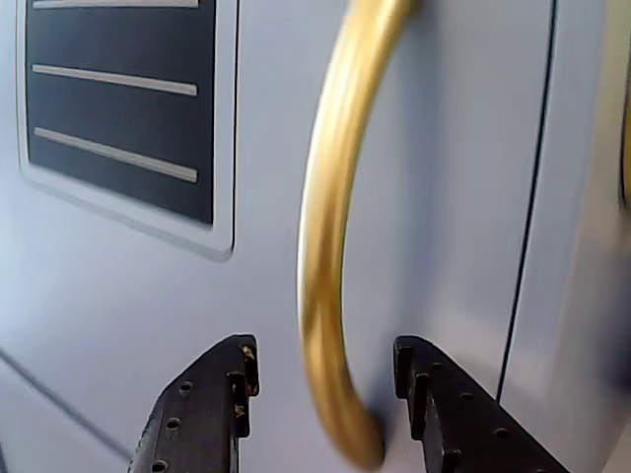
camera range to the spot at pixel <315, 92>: 0.195 metres
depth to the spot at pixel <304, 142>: 0.202 metres
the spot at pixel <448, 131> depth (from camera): 0.166 metres
